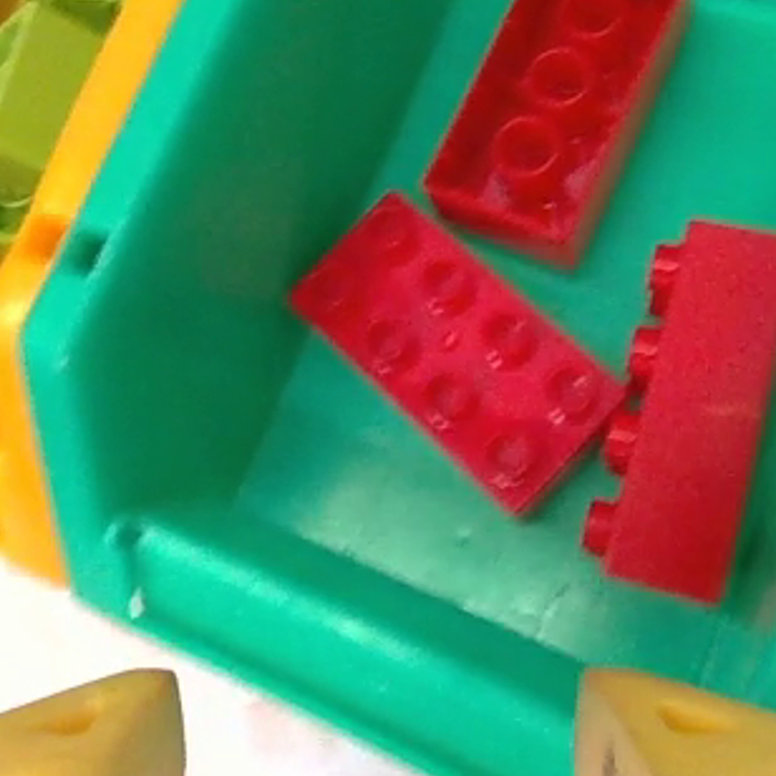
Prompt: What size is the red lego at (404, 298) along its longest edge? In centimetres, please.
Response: 6.3 cm.

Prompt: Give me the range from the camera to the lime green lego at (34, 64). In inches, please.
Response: 7.7 in.

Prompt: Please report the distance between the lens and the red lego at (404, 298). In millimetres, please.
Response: 196 mm.

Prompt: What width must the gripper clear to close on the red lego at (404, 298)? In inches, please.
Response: 1.2 in.

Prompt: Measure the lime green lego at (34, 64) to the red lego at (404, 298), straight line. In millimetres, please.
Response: 87 mm.

